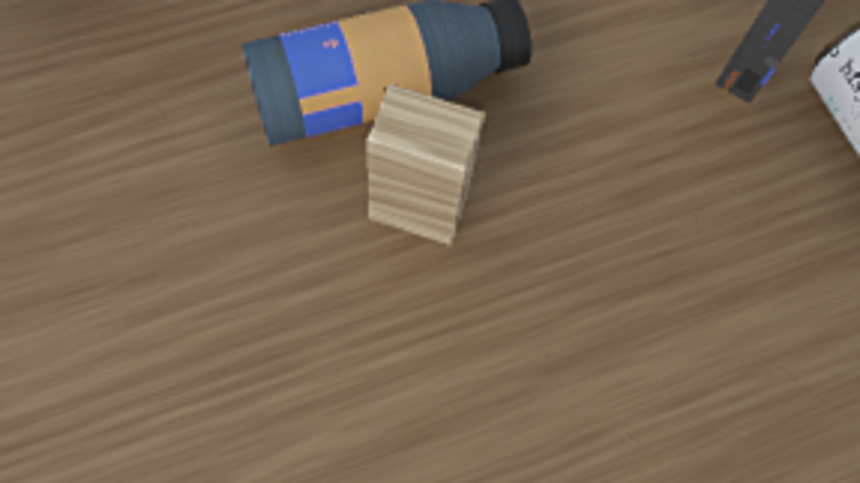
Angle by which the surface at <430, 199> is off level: 90 deg
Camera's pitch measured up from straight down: 23 deg
